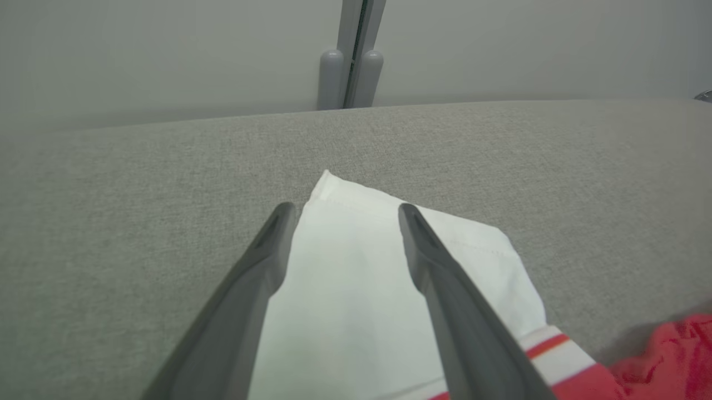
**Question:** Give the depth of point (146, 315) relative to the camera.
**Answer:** 0.116m.

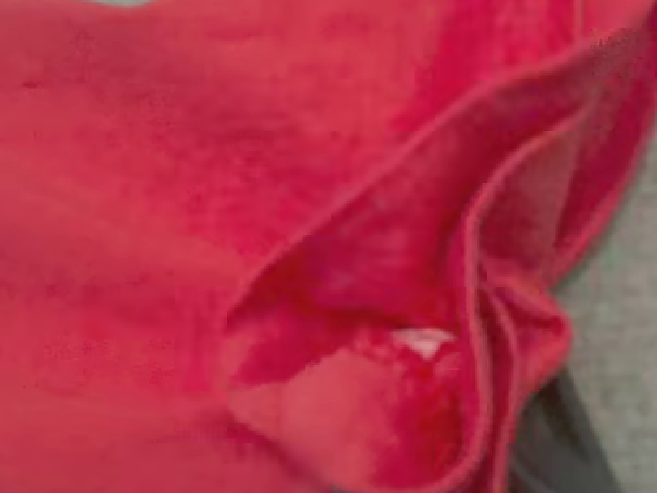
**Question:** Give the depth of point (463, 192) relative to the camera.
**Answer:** 0.090m.

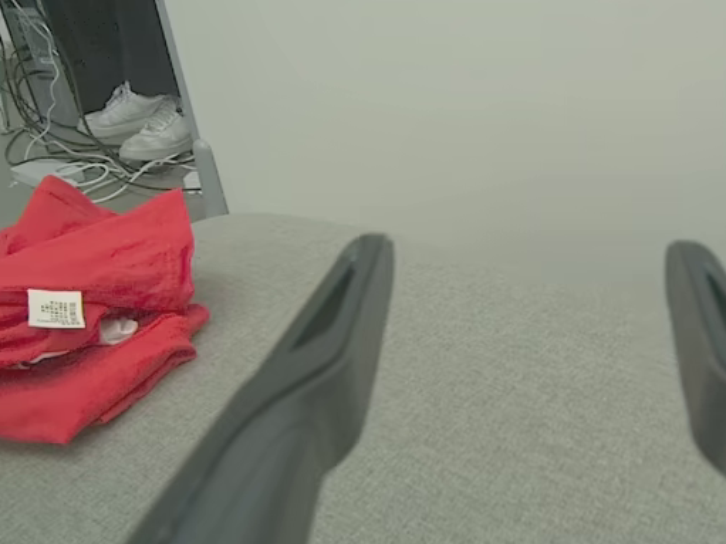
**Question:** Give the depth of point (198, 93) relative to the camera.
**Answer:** 1.209m.

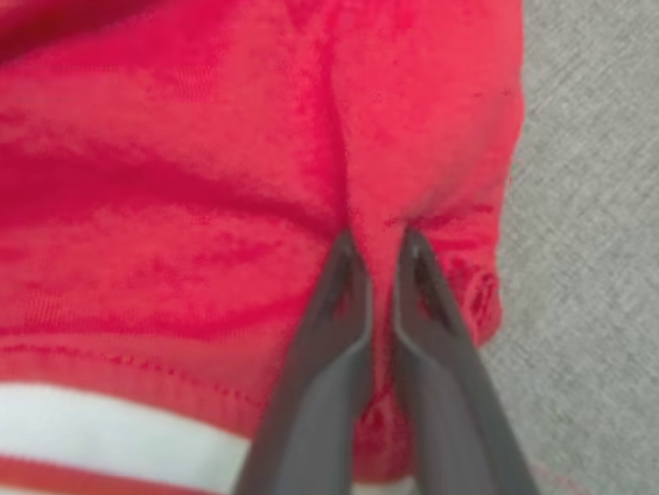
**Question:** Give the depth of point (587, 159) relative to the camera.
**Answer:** 0.112m.

